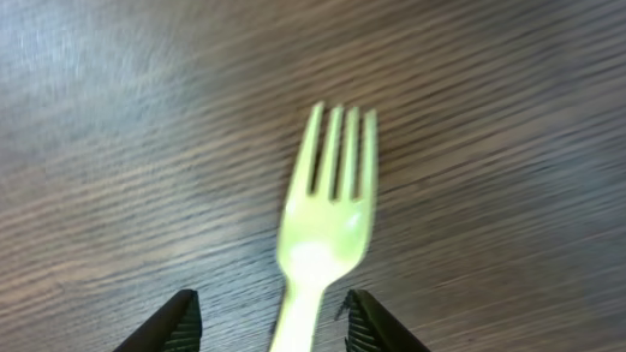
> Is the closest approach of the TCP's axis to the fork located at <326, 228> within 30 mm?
yes
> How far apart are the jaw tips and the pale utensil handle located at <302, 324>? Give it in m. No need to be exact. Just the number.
0.04
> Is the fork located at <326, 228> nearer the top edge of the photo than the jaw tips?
yes
